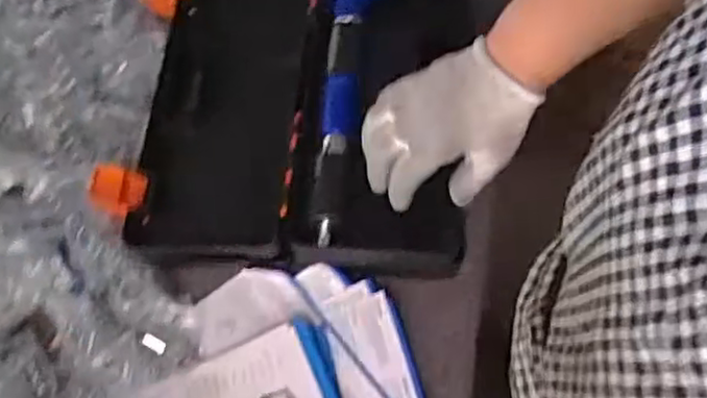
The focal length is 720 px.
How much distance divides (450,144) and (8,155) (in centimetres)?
39.3

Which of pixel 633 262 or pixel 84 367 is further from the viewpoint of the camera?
pixel 84 367

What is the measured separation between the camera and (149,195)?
626mm

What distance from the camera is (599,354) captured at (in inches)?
11.60

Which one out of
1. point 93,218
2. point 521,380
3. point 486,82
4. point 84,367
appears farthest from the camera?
point 93,218

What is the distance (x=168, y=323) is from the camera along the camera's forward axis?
0.59m

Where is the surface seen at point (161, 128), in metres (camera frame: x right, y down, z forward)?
(-0.174, -0.062, 0.657)

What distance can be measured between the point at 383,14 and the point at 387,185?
0.638 feet

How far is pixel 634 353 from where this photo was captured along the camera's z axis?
0.889 feet

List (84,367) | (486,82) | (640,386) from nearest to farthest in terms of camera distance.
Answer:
1. (640,386)
2. (486,82)
3. (84,367)

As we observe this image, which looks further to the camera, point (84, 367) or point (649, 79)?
point (84, 367)

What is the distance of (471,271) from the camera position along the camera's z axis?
23.90 inches

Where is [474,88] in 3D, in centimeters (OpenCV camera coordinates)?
(8.5, -7.6, 51.7)

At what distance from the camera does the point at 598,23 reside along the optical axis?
0.47m

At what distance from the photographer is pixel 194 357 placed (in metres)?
0.58

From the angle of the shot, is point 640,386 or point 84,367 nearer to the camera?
point 640,386

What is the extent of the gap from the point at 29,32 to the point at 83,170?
0.552 feet

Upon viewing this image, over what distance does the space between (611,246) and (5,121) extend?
22.90 inches

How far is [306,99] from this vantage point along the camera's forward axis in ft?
2.11

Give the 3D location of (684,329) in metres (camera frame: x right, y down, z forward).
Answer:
(0.110, 0.044, 0.239)

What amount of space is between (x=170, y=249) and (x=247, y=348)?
0.354 feet

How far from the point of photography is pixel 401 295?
613 millimetres

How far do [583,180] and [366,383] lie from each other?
294 mm
